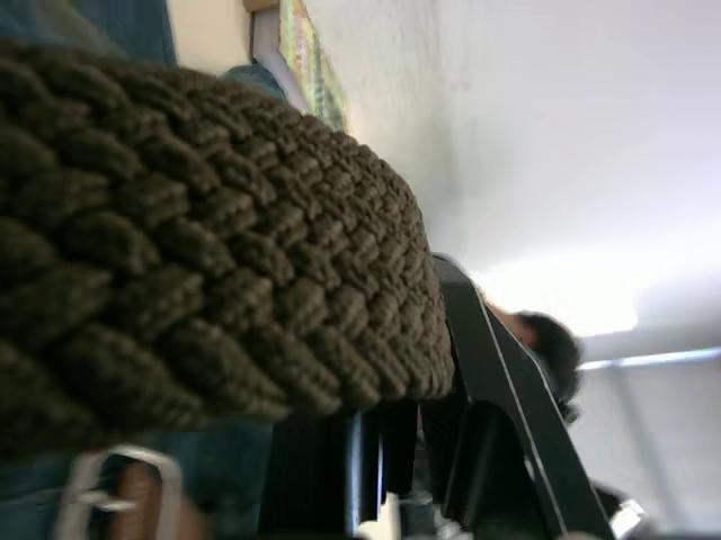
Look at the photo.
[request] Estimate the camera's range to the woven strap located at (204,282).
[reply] 4.7 centimeters.
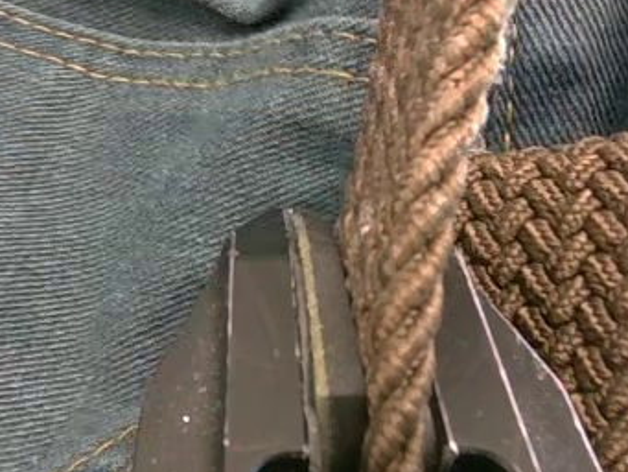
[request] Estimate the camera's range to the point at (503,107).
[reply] 9.9 centimeters.
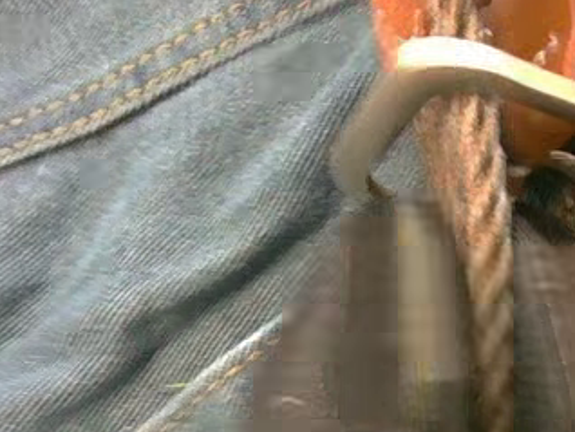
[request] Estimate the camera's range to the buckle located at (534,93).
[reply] 6.7 centimeters.
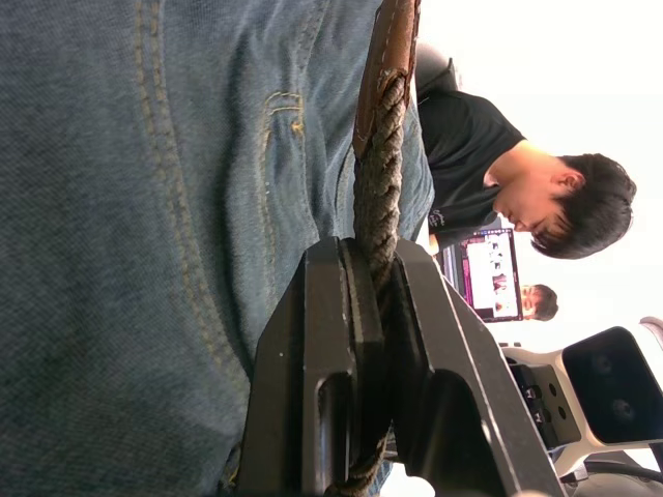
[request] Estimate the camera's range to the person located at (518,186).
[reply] 95.3 centimeters.
